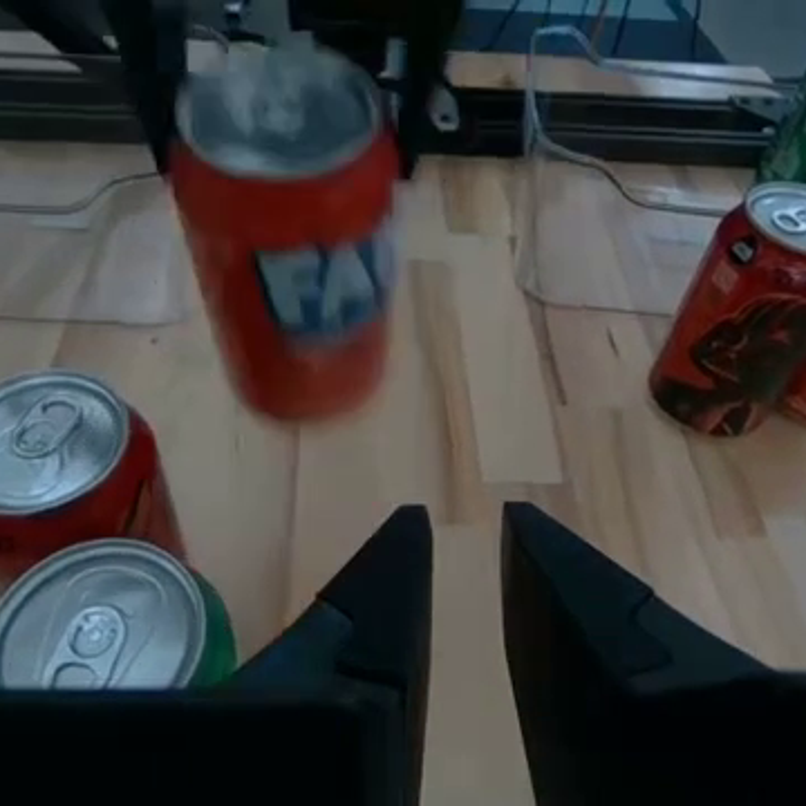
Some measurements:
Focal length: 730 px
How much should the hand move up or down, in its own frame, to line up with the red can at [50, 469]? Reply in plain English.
The TCP, moving up or down in the gripper's frame to center on the red can at [50, 469], needs to go 3.5 cm down.
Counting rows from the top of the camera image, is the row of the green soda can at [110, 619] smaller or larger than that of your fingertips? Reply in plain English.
The row number is larger for the green soda can at [110, 619].
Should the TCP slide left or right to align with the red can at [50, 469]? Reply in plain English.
To center on the red can at [50, 469], the arm must translate left.
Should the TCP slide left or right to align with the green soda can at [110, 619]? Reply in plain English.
To center on the green soda can at [110, 619], the arm must translate left.
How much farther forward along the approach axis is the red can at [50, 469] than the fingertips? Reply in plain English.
To be level with the red can at [50, 469], the gripper must still advance 9.6 cm.
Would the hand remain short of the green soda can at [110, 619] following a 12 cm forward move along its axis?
no
